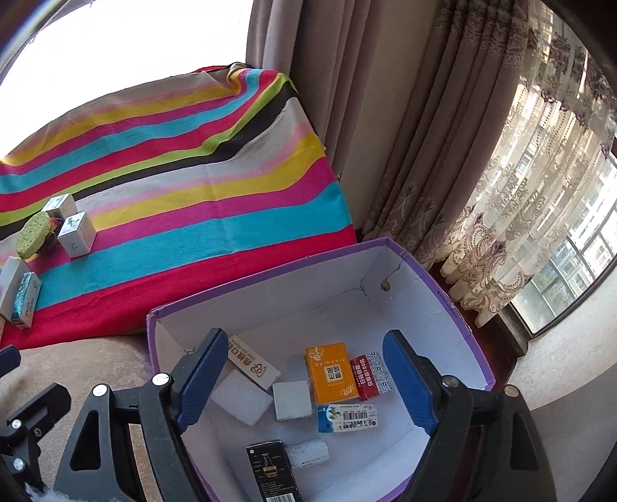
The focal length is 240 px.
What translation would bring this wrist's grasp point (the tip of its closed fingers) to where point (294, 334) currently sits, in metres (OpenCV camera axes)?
(-0.014, 0.055, 0.184)

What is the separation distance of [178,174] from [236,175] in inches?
4.13

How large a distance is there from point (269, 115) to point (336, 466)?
1.741 feet

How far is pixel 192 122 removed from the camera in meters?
0.433

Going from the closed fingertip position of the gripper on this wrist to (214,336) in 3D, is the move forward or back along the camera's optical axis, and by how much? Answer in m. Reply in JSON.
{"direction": "back", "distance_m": 0.029}

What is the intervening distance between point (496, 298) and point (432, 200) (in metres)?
0.503

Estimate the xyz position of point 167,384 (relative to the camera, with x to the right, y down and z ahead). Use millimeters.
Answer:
(-48, 42, 67)

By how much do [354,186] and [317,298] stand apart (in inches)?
26.39

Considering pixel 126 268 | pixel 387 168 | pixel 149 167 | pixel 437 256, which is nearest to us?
pixel 126 268

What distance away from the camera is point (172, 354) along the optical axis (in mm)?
212

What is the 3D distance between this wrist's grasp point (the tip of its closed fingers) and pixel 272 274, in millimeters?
120

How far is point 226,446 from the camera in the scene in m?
0.203

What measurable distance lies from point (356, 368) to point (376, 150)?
2.554 ft

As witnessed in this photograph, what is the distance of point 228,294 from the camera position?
0.744 ft

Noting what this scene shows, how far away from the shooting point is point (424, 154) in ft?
2.279

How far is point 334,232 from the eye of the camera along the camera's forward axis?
0.982ft

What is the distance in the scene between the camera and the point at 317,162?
316 mm

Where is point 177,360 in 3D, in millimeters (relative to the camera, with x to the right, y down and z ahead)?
(-139, 102, 218)

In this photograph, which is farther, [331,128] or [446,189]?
[446,189]

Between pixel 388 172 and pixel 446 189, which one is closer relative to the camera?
pixel 446 189

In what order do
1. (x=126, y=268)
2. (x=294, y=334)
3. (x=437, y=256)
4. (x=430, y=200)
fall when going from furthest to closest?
(x=437, y=256)
(x=430, y=200)
(x=294, y=334)
(x=126, y=268)

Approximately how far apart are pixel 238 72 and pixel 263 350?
0.608 metres

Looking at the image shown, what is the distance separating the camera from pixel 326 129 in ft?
1.808

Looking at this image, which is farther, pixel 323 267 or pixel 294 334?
pixel 294 334

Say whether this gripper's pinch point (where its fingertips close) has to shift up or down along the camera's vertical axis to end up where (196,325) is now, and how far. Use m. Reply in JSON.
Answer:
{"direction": "down", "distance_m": 0.028}

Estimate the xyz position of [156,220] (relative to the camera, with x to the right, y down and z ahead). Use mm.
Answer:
(-195, -61, 266)

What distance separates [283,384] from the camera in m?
0.241
